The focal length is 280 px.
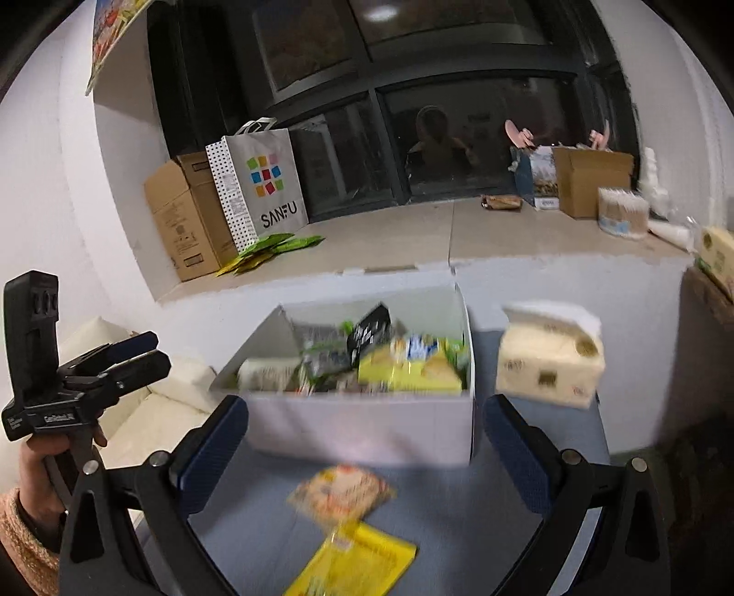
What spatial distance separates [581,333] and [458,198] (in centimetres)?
68.5

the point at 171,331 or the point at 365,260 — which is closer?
the point at 365,260

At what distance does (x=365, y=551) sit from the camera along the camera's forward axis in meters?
0.20

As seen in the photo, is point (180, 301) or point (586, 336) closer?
point (586, 336)

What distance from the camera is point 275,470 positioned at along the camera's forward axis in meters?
0.31

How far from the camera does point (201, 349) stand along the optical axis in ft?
2.62

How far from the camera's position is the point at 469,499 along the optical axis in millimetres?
224

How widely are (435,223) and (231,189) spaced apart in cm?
60.7

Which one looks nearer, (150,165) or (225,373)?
(225,373)

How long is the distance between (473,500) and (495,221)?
53.0 cm

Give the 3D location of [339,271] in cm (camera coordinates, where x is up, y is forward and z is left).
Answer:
(8.0, 49.1, 4.0)

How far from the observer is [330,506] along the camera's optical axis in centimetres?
22.3

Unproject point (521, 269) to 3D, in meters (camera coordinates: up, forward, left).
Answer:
(0.071, 0.371, -0.240)

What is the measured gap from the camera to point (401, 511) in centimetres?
23.5

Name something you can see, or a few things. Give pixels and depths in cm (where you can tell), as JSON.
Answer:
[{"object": "cream sofa", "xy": [151, 412], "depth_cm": 88.1}, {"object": "cardboard box", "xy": [188, 215], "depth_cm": 70.1}, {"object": "yellow packet", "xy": [353, 566]}, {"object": "SANFU bag", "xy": [262, 188], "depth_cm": 81.3}, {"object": "orange-white snack packet", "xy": [341, 497], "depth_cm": 23.2}, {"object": "tissue box", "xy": [550, 362], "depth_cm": 25.9}]

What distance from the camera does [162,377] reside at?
148 millimetres

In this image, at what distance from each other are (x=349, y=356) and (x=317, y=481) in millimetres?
156

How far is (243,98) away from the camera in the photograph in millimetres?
1023
